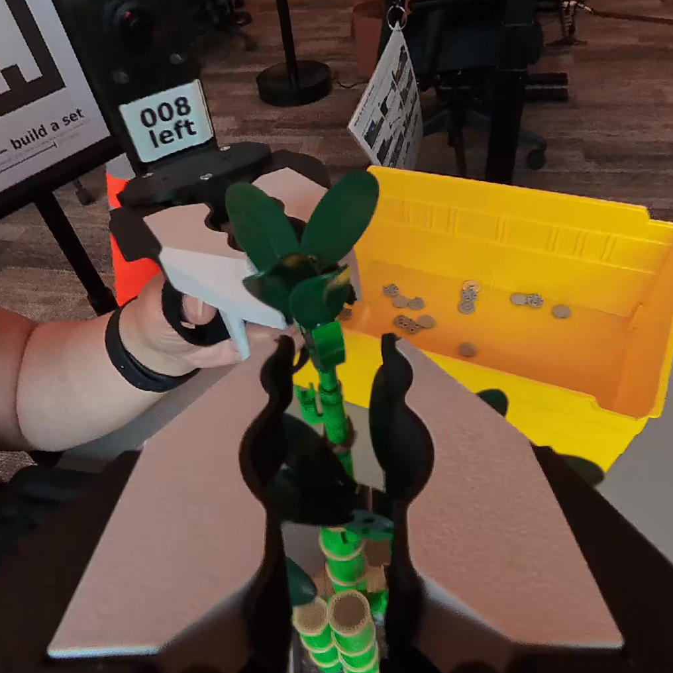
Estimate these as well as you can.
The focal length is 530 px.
Input: camera to the spot at (620, 583) distance pls
Output: It's roughly 6.7 cm from the lens.
Input: Looking at this photo, what's the depth of the spot at (338, 12)?
Output: 369.0 cm, roughly.
Input: I'd like to know the distance between the spot at (375, 28) and the spot at (141, 166).
Output: Approximately 272.3 cm.
Input: Depth-wise, which is further back, the yellow bin at pixel (605, 273) or the spot at (375, 28)?
Output: Farther: the spot at (375, 28)
Input: The spot at (393, 259) vs the spot at (141, 166), which is nearer the lens?
Output: The spot at (141, 166) is closer to the camera.
Input: Assess if the spot at (248, 424) is at a larger distance from the camera than the spot at (423, 49). Answer yes or no.
Output: no
Input: Q: distance between the spot at (248, 424) and the yellow bin at pixel (605, 273)?
Output: I'd say 45.3 cm.
